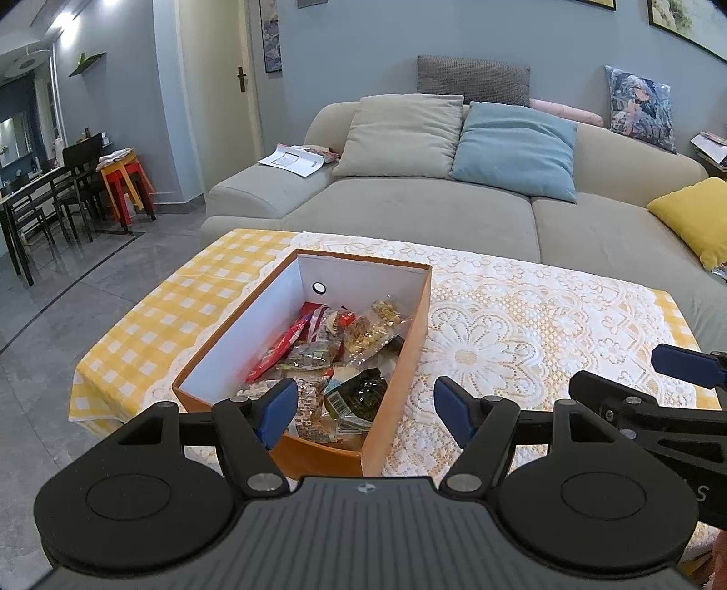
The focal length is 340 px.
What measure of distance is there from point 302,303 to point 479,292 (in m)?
0.316

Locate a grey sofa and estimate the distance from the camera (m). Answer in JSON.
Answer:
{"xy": [409, 204], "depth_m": 0.933}

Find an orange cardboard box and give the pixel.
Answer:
(411, 326)

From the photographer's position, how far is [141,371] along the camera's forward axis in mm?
474

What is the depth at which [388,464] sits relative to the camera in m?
0.350

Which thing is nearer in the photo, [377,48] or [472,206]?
[472,206]

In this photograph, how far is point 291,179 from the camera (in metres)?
1.097

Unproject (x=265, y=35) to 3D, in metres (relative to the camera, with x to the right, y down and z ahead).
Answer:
(-0.864, -2.336, 2.180)

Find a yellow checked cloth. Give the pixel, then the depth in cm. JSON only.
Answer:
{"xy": [150, 326], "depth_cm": 56.6}

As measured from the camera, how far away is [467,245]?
2.486 ft

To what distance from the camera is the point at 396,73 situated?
131.5 cm

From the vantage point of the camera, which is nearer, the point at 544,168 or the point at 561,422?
the point at 561,422

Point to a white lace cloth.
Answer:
(523, 331)

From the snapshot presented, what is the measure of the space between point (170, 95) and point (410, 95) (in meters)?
1.791

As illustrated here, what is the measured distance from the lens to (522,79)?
1094 mm

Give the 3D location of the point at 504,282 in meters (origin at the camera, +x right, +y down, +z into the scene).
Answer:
(0.271, -0.041, 0.619)

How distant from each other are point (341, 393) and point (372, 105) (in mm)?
1228

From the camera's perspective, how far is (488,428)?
0.081m

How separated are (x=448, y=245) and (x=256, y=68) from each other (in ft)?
9.250

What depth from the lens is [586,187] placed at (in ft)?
3.473

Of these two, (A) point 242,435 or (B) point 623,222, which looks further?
(B) point 623,222
